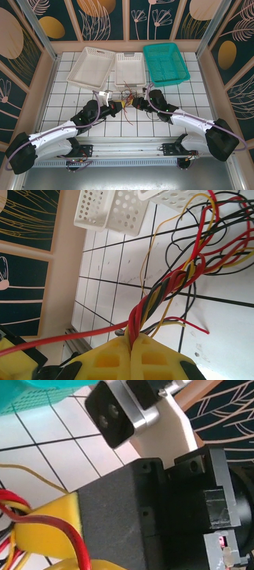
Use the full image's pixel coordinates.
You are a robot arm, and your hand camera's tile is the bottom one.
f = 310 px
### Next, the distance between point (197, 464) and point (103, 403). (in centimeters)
7.5 cm

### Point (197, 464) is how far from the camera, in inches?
6.5 in

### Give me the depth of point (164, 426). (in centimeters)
19.5 cm

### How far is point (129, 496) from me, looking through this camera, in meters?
0.163 m

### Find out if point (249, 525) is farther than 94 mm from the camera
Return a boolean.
true

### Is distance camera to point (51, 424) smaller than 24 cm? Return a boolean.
false

